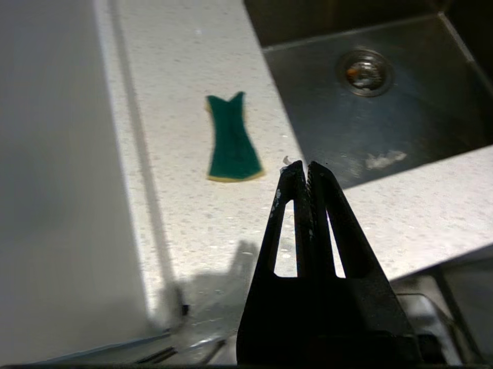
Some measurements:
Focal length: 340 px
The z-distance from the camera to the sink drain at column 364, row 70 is 0.696 meters.
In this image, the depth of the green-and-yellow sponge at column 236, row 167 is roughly 0.330 meters.
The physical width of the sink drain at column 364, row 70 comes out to 0.118 meters.
